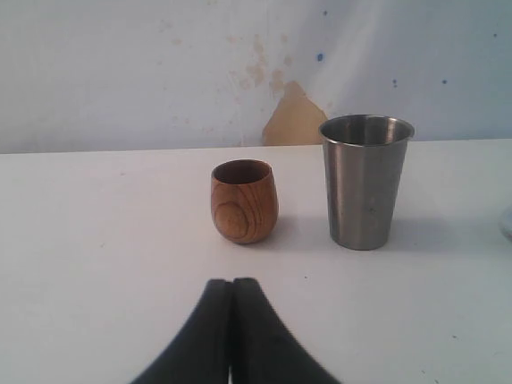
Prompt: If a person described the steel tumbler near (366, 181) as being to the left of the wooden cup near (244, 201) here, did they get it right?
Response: No

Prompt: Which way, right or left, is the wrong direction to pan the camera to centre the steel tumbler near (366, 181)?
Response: Left

